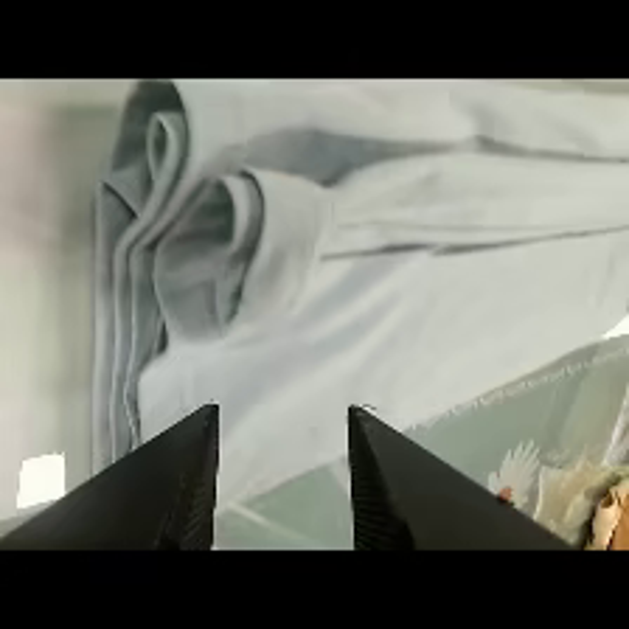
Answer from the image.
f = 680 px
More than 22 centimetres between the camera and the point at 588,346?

yes

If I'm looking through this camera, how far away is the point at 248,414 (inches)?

10.6 inches

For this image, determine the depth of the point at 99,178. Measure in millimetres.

186 millimetres

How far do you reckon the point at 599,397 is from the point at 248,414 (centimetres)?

45.3 centimetres

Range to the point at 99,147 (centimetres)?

18.3 centimetres

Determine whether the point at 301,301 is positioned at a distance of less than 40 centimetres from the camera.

yes

